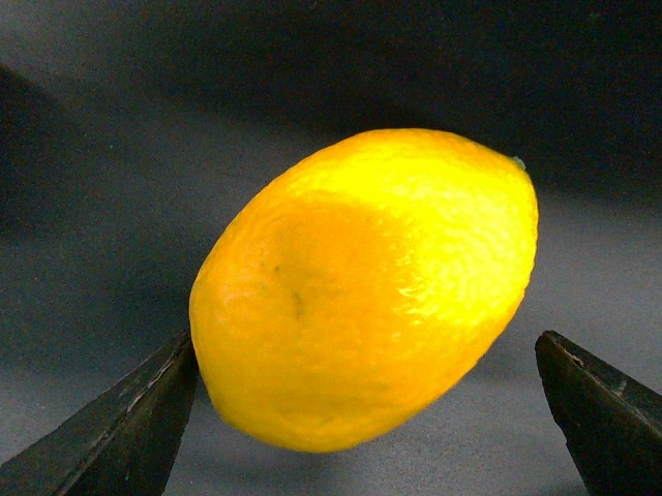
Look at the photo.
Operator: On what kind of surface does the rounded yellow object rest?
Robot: The rounded yellow object rests on a dark surface.
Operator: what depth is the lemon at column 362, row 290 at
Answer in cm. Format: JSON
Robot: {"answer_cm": 7.1}
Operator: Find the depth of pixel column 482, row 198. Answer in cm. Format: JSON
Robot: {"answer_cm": 7.8}
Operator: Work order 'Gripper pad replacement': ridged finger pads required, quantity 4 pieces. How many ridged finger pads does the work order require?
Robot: The work order requires 4 pieces.
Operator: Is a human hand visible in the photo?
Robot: No, none is visible.
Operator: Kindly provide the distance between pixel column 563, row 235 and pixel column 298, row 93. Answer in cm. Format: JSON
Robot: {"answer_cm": 10.3}
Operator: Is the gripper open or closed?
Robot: The gripper is open.
